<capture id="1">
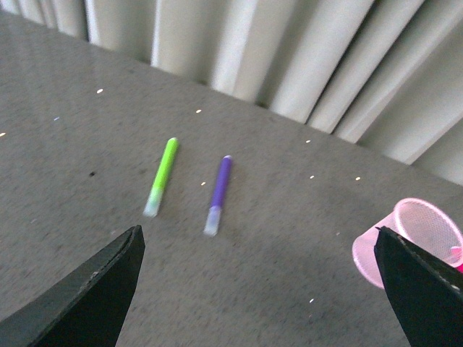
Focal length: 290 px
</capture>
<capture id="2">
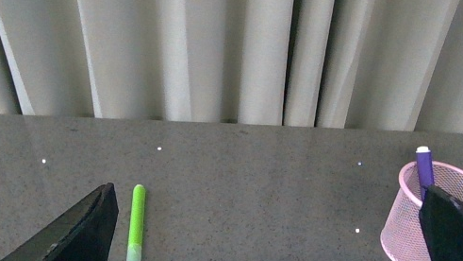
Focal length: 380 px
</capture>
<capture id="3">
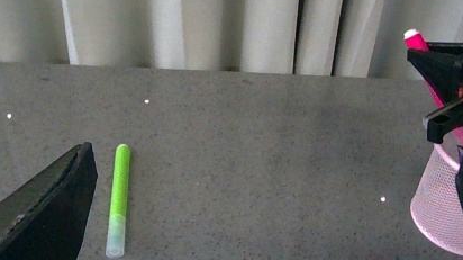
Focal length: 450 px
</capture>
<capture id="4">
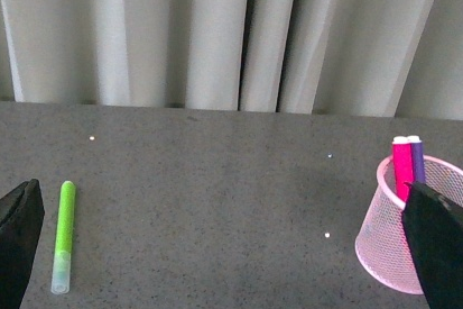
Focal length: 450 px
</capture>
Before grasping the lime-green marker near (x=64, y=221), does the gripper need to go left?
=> yes
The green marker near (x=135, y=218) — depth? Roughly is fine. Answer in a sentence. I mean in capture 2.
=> The estimated depth of the green marker near (x=135, y=218) from the camera is 447 millimetres.
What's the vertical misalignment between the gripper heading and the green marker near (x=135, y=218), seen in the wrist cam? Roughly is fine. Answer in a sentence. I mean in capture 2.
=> In the tool frame, the up-or-down offset from the tool line to the green marker near (x=135, y=218) is 254 millimetres down.
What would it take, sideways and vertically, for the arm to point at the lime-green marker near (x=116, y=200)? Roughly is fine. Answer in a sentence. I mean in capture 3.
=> In the plane at right angles to the fingers, the tool must move to align with the lime-green marker near (x=116, y=200) by 119 millimetres to the left and 256 millimetres down.
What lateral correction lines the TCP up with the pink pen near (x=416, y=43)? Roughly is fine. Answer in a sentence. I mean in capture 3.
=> Measured sideways from the fingers, the position of the pink pen near (x=416, y=43) is 129 millimetres to the right.
